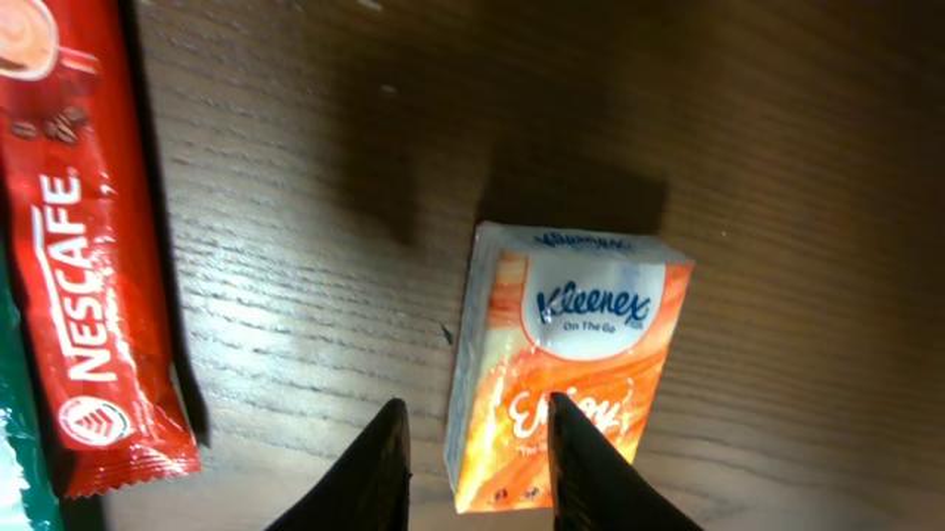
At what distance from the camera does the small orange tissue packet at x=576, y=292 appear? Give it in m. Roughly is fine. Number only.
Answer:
0.11
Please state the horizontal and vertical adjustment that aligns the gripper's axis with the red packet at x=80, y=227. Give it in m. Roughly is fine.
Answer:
0.08 left and 0.04 up
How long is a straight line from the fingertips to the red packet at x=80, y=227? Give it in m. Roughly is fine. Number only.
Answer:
0.09
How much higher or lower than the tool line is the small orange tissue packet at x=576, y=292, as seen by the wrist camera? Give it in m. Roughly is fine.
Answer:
0.02 up
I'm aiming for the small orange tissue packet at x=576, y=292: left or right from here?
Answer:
right
